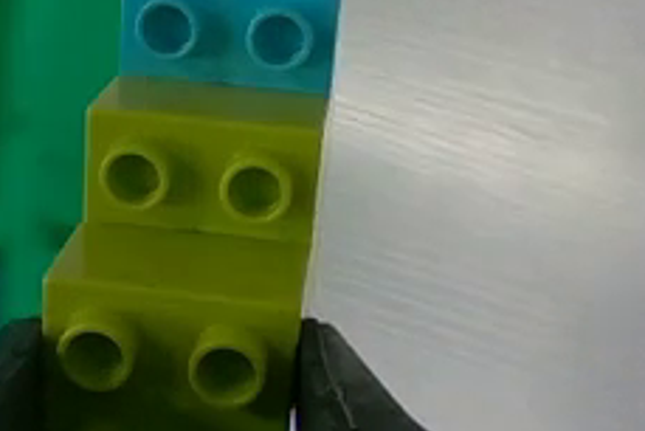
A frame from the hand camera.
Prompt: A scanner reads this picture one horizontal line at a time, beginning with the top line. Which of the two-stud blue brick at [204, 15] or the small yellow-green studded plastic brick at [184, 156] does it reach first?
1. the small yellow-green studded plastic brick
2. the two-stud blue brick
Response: 2

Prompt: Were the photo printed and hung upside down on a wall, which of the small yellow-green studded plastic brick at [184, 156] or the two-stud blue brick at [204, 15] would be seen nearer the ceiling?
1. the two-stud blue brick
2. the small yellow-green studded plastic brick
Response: 2

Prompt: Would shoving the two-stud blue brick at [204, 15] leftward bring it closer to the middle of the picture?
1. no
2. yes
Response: 1

